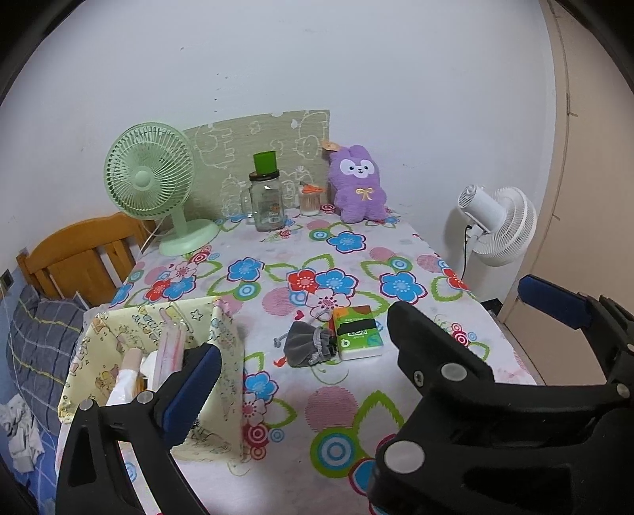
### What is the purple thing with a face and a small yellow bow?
It's a plush toy.

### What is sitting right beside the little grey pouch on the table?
A green and yellow packet

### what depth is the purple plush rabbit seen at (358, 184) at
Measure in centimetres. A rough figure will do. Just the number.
56

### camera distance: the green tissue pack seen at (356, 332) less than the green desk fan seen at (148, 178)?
yes

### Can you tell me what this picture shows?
A table with a flowery cloth holds a fan, a glass jar, a plush toy, a fabric-lined basket and a few small items, with another fan behind it and black gripper parts in the foreground.

